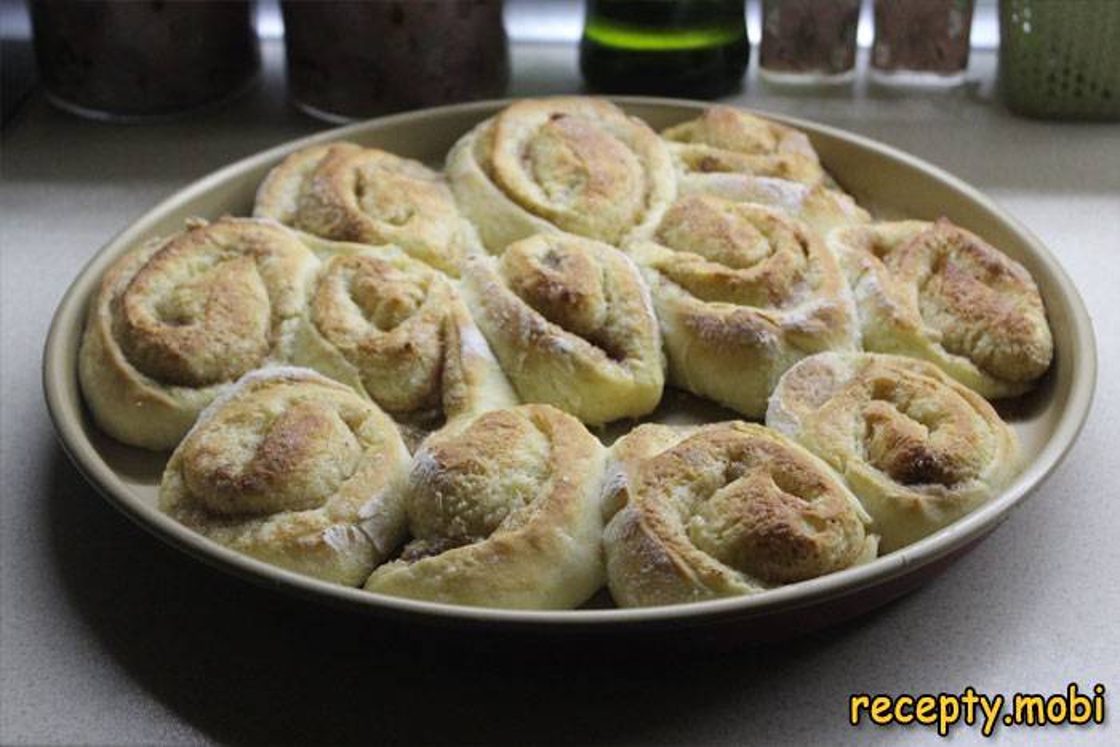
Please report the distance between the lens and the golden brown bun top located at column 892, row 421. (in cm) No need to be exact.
69 centimeters
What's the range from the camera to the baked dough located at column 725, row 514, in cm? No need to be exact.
66 centimeters
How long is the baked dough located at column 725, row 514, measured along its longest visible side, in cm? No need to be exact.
7 centimeters
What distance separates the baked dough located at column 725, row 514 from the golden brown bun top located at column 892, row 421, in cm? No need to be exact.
7 centimeters
